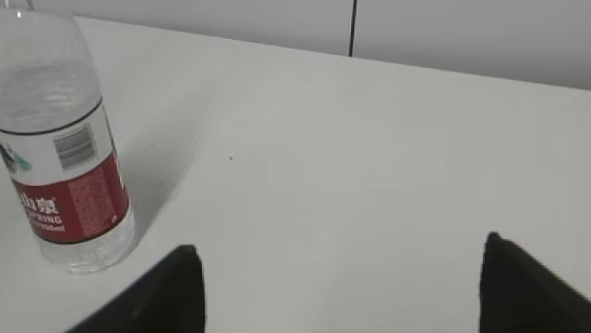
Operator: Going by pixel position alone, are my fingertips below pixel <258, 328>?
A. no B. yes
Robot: A. no
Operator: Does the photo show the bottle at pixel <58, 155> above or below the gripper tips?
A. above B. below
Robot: A. above
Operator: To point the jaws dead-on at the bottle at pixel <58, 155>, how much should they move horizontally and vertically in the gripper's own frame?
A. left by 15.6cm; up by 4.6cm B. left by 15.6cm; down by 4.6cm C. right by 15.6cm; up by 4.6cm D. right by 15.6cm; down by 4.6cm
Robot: B. left by 15.6cm; down by 4.6cm
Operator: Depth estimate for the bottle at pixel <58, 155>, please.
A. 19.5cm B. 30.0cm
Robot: B. 30.0cm
